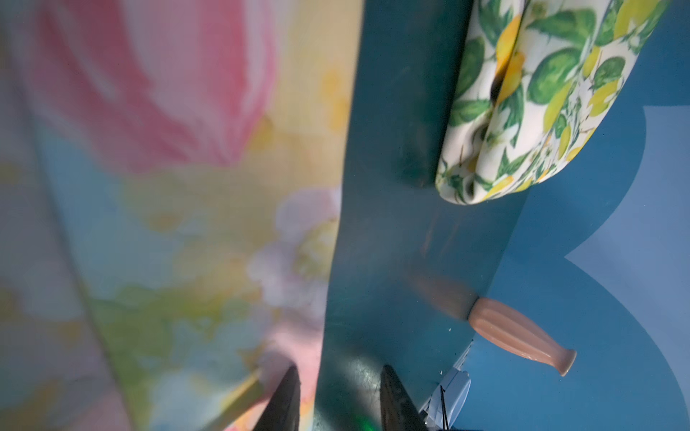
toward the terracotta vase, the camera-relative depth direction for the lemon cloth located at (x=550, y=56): farther
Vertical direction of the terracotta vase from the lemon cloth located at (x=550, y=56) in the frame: down
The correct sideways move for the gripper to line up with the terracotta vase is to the right.
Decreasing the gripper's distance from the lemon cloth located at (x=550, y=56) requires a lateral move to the right.
